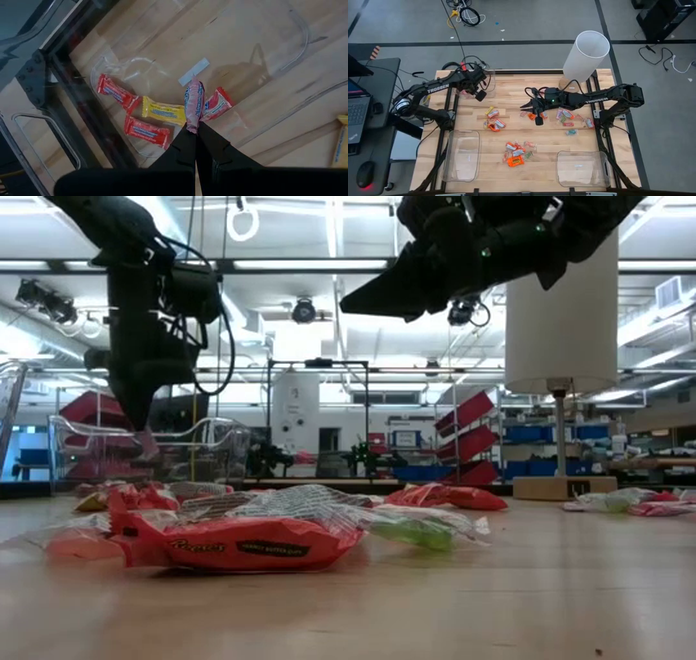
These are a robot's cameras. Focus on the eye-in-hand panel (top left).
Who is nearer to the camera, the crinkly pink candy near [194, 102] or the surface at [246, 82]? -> The crinkly pink candy near [194, 102]
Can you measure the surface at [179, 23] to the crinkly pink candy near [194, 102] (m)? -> 0.122 metres
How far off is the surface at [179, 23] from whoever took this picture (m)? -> 0.196 metres
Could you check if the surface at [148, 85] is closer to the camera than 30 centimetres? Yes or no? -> Yes
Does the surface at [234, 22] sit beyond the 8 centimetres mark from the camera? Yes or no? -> Yes
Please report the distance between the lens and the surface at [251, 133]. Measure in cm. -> 18.6 centimetres
